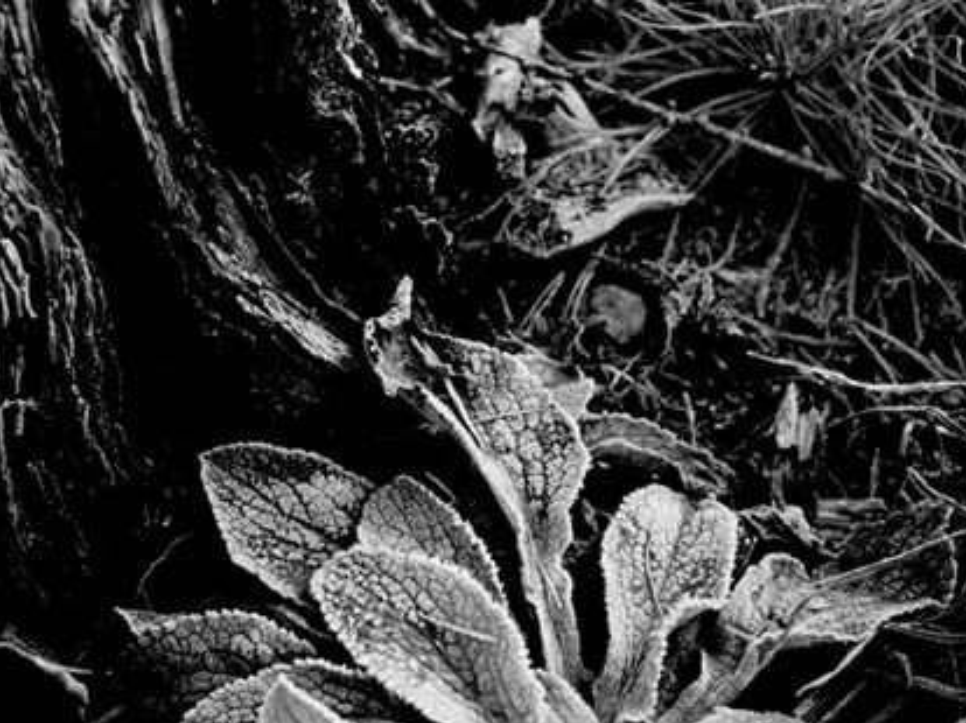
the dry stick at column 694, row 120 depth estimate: 39 in
